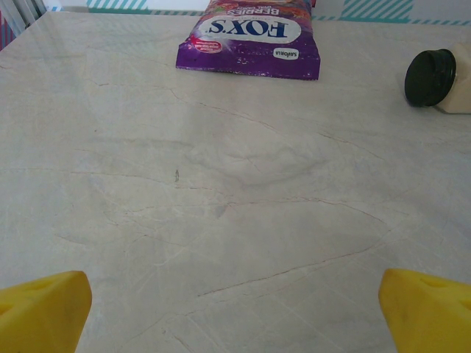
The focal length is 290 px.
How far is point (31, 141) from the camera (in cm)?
22.2
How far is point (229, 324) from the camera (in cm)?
13.9
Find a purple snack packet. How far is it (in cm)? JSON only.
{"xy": [247, 37], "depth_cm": 27.6}
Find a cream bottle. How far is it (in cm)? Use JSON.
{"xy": [438, 73], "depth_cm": 22.0}
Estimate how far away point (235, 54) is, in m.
0.275
